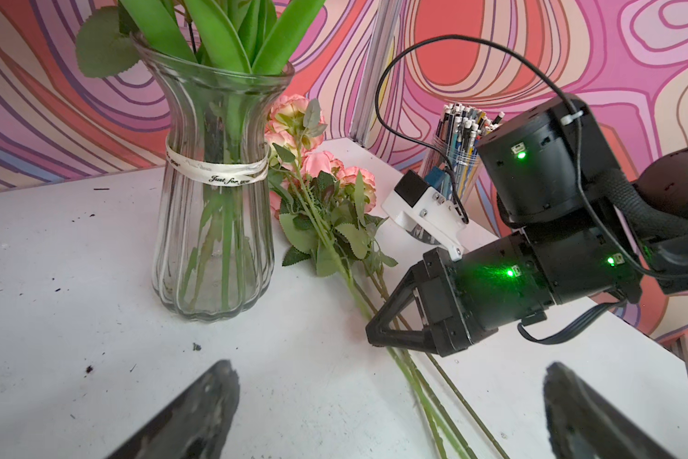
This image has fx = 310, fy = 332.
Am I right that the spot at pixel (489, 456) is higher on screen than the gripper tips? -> no
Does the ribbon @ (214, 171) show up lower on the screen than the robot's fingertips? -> no
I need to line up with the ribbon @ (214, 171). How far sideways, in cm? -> 12.1 left
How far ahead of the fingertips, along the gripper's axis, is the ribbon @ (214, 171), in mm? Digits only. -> 145
